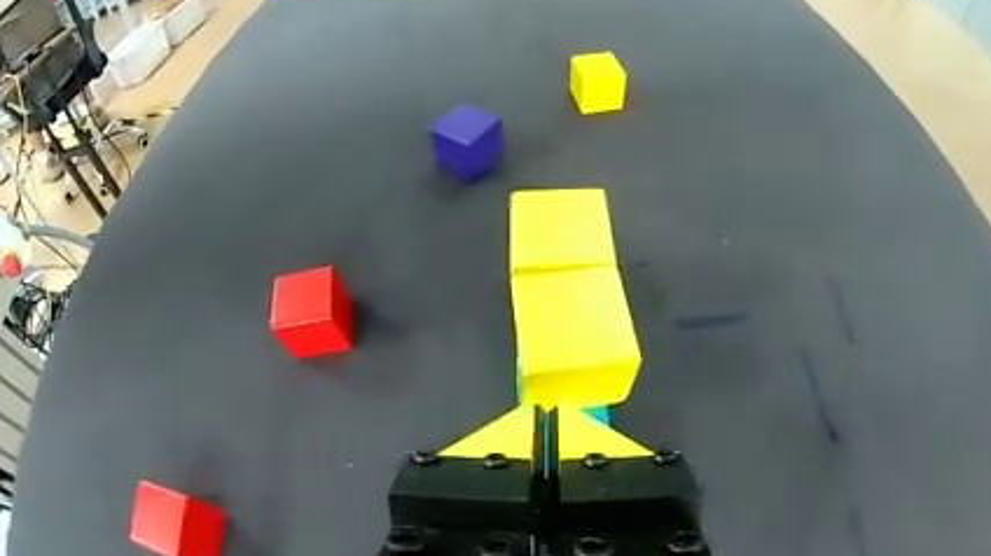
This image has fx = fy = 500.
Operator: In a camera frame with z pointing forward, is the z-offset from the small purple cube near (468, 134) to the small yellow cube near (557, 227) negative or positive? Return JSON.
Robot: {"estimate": "negative"}
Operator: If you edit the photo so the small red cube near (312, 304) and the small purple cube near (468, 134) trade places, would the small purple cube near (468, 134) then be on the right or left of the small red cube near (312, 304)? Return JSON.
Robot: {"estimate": "left"}
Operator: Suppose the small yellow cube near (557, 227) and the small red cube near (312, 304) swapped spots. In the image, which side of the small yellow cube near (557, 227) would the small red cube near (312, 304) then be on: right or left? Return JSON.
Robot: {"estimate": "right"}
